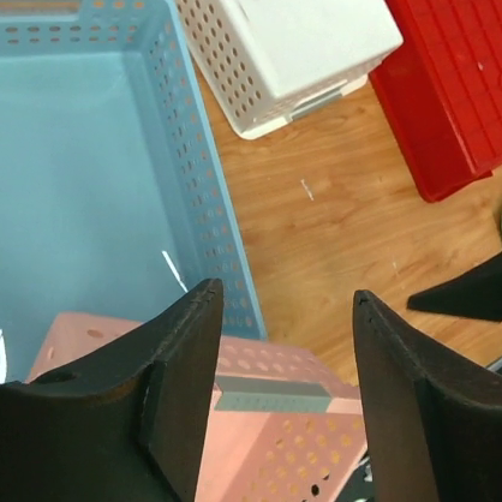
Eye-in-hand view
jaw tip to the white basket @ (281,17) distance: 36.9 cm
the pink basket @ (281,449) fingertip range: 26.6 cm
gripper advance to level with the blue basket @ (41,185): 18.9 cm
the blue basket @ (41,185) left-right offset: Left: 20.4 cm
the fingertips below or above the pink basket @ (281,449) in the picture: Above
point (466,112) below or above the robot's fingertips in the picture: Above
